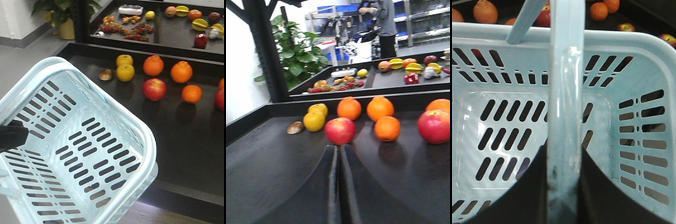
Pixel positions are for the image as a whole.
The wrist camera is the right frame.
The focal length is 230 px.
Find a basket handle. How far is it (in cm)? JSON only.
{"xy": [565, 83], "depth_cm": 9.4}
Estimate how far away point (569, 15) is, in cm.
10.0
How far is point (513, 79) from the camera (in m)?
0.294
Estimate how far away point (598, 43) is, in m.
0.206
